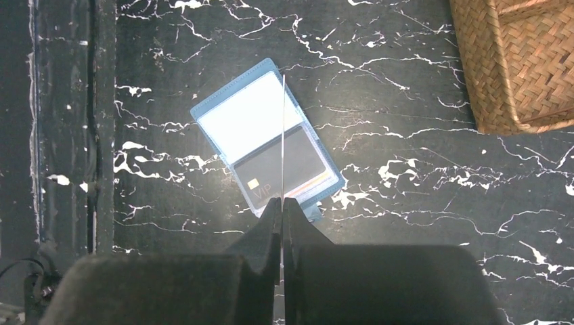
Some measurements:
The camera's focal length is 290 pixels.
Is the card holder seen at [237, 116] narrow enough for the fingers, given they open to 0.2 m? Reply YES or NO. YES
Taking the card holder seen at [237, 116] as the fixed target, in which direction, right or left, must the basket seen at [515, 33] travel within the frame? Left
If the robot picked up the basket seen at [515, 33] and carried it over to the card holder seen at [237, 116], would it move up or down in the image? Down
